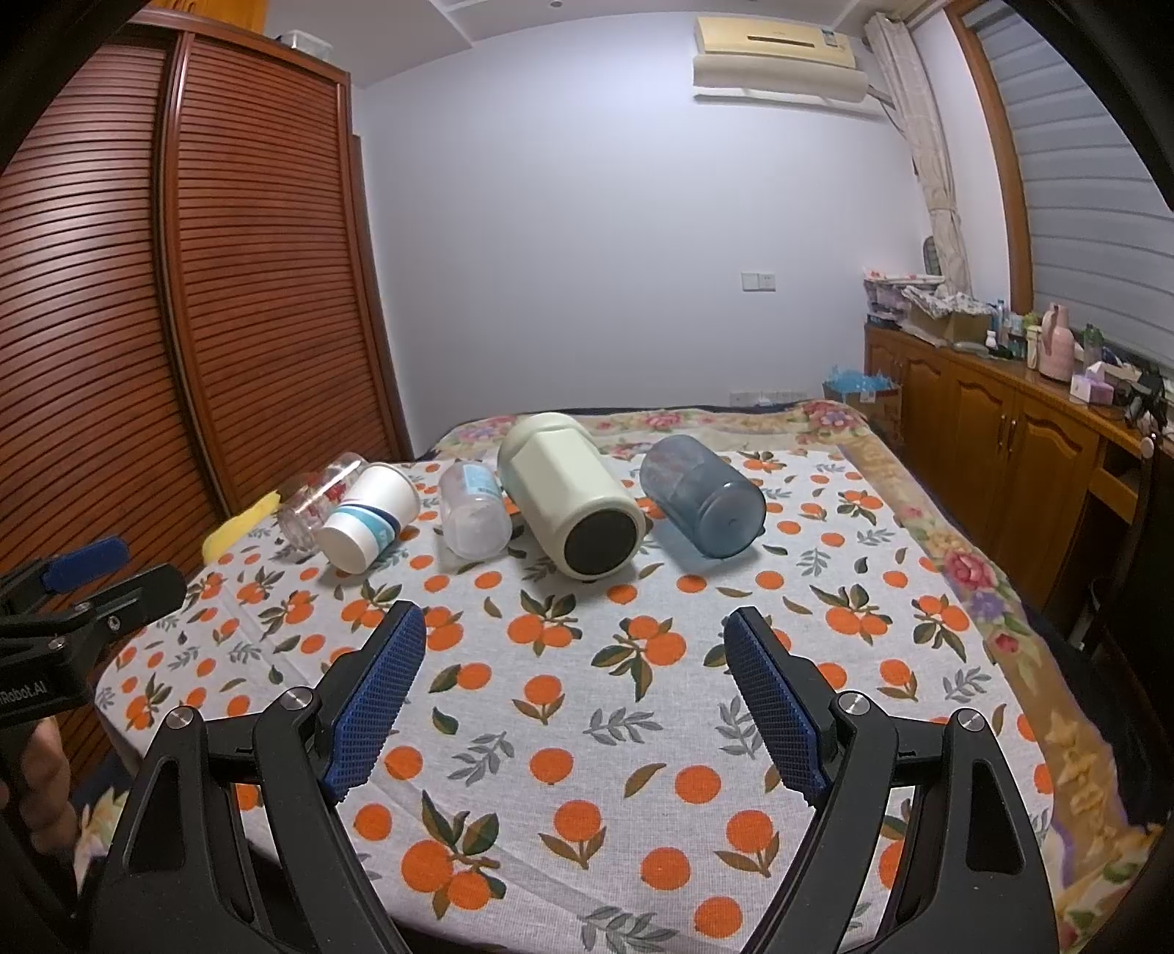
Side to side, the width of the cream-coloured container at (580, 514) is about 7 cm.
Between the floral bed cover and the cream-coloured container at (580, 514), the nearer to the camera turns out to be the floral bed cover.
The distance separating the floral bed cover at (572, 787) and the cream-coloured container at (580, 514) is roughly 16 cm.
